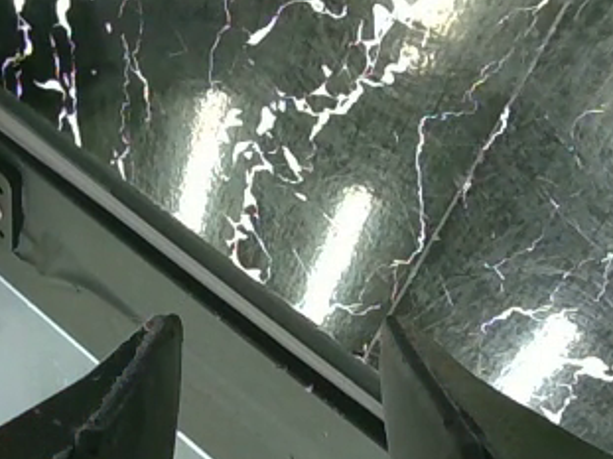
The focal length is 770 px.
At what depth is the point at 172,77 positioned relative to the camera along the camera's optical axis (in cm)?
34.7

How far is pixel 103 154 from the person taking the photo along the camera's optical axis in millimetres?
406

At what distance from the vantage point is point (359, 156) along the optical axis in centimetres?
30.7

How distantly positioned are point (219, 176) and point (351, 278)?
7.9 cm

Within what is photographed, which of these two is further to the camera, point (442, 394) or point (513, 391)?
point (513, 391)

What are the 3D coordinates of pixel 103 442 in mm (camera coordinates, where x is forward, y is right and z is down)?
(86, -23, 24)

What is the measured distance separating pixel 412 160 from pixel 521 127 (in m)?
0.046

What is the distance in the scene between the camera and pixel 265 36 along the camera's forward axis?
0.305 m

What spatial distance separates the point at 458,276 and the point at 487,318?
0.020 meters

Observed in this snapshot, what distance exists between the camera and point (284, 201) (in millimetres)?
344

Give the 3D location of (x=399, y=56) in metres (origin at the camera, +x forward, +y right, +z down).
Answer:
(0.274, 0.033, -0.061)

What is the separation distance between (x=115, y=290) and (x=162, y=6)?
19.4cm

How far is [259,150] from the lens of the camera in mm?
338

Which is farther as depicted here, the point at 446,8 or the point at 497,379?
the point at 497,379

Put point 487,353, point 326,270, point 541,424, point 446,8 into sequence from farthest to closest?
point 326,270, point 487,353, point 446,8, point 541,424

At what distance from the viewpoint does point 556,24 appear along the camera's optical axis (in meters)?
0.237

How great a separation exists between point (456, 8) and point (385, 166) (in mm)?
70

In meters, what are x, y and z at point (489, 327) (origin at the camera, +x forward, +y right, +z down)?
(0.310, 0.073, 0.039)

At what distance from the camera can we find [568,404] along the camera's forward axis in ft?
1.003

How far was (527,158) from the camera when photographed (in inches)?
10.44

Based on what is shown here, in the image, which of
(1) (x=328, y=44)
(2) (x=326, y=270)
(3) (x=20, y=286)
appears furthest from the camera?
(3) (x=20, y=286)

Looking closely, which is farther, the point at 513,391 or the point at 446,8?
the point at 513,391

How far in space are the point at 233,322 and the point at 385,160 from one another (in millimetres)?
153
